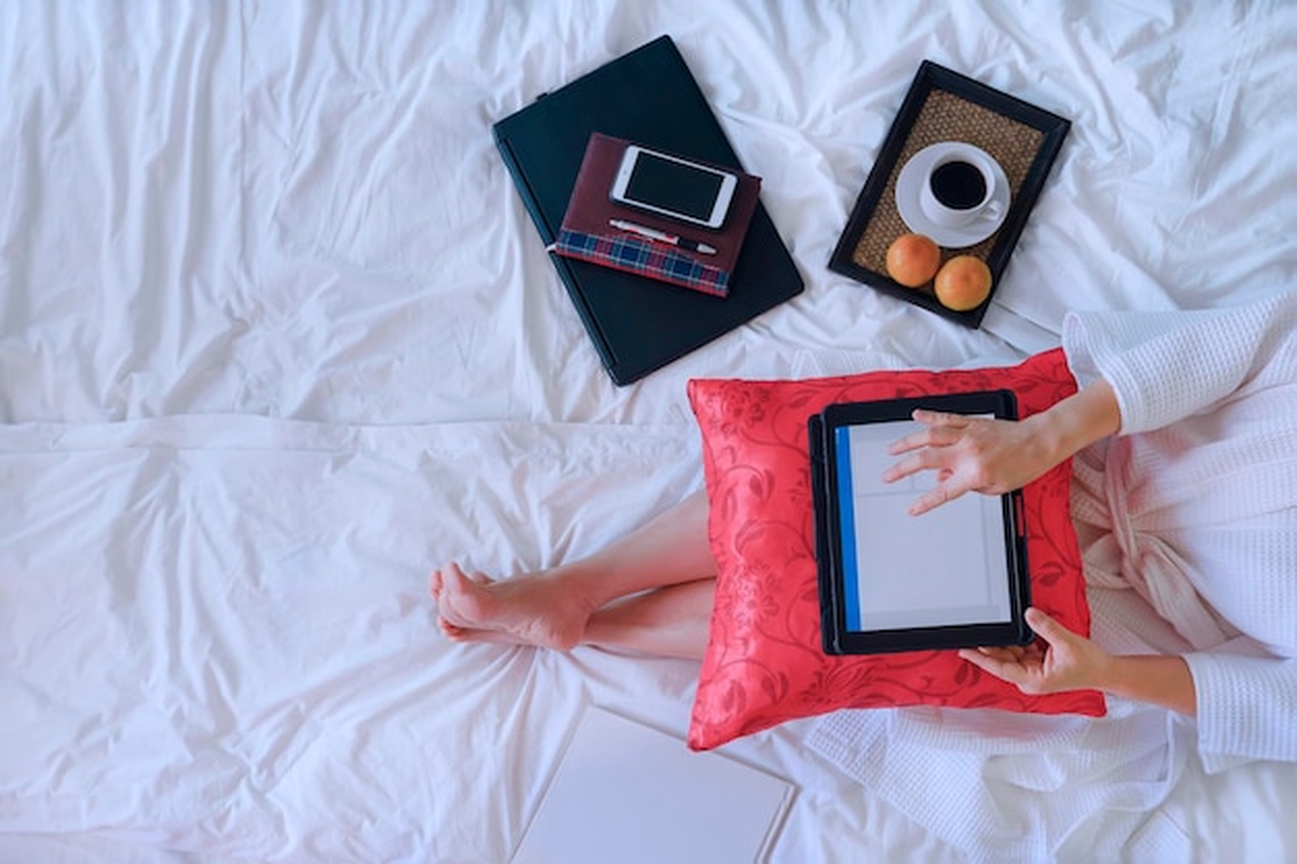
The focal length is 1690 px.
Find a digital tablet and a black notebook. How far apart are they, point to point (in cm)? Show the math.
Digital tablet: at (904, 550), depth ≈ 165.7 cm
Black notebook: at (651, 123), depth ≈ 202.6 cm
Gap across the image ≈ 54.6 cm
Depth gap = 202.6 - 165.7 = 36.9 cm
Total distance = sqrt(gap across the image^2 + depth gap^2) = sqrt(54.6^2 + 36.9^2) = 65.9 cm
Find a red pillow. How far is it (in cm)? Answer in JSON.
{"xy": [784, 558], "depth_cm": 169.0}
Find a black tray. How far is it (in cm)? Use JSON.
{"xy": [949, 123], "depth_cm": 199.5}
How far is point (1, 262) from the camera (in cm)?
195.0
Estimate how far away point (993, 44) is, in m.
2.007
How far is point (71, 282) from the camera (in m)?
1.957
